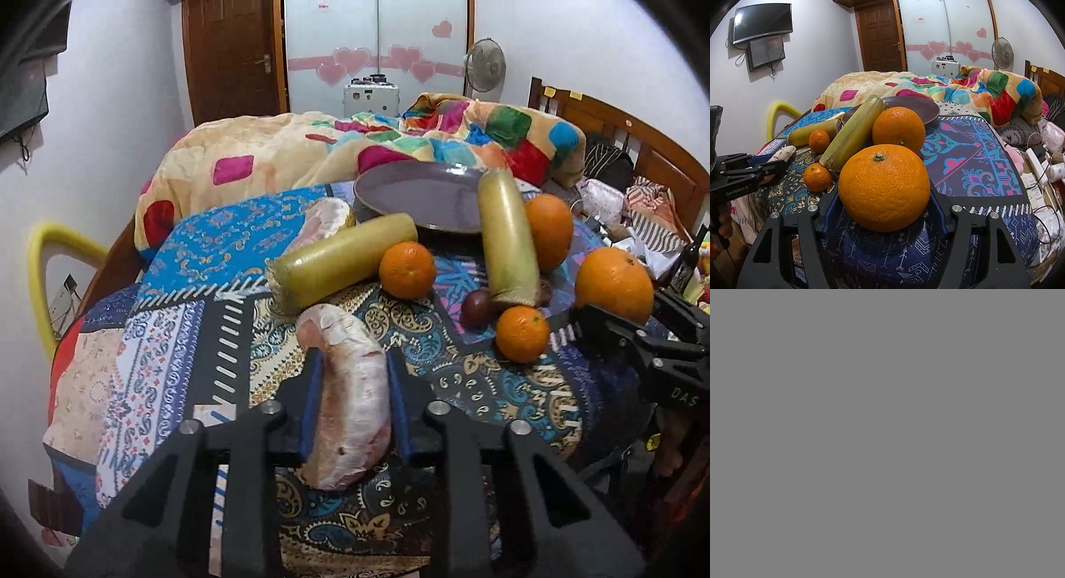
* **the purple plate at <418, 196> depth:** 28 centimeters
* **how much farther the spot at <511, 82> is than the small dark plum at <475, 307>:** 110 centimeters
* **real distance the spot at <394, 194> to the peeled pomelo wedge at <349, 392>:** 23 centimeters
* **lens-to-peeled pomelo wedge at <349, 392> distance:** 10 centimeters
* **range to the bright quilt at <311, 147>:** 53 centimeters
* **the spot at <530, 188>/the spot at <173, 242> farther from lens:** the spot at <530, 188>
